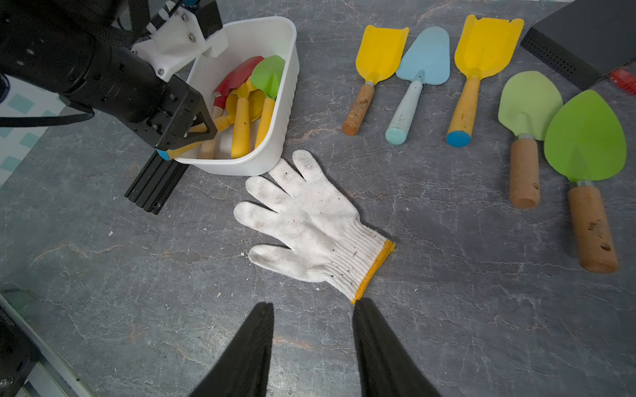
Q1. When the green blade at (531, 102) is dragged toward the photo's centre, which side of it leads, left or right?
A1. Left.

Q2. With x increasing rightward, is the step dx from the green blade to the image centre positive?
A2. No.

